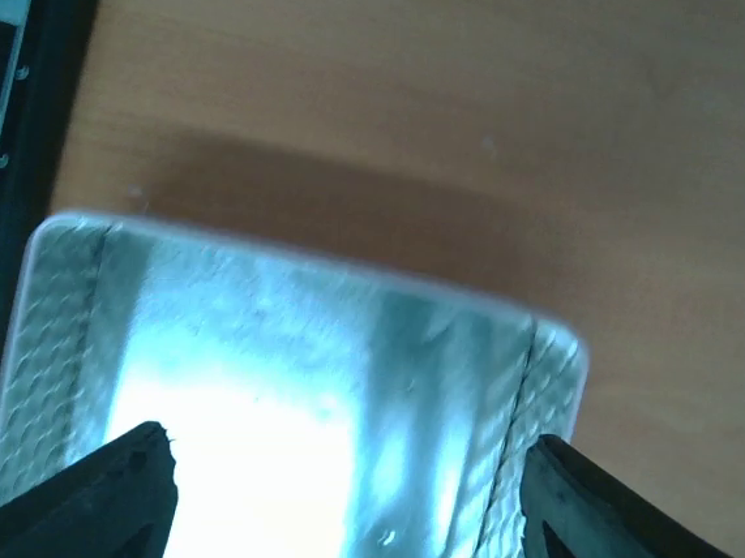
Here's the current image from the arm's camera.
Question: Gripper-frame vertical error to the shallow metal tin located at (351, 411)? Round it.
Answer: The TCP, moving up or down in the gripper's frame to center on the shallow metal tin located at (351, 411), needs to go 7 cm down.

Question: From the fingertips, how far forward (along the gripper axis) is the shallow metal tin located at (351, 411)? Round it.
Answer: The shallow metal tin located at (351, 411) lies ahead of the gripper tips, along the gripper axis, by 8 cm.

